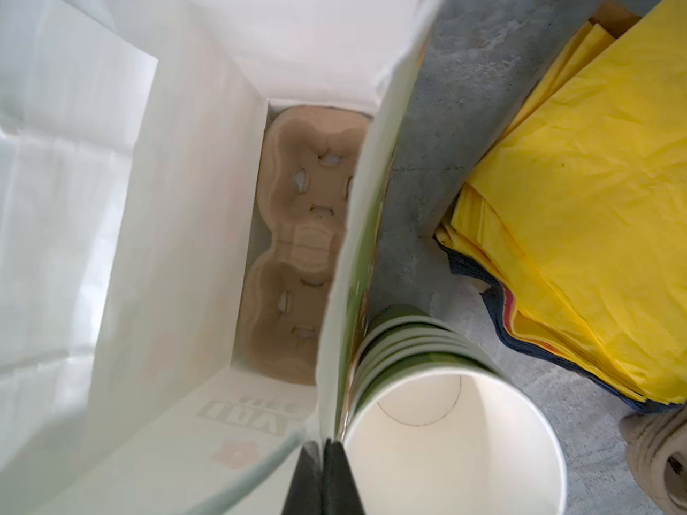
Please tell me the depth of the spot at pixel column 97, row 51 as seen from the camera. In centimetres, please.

12.1 cm

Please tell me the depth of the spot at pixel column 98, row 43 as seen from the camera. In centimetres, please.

12.1 cm

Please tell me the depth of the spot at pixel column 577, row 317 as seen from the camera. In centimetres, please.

29.8 cm

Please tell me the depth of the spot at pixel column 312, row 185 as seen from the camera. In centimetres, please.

29.8 cm

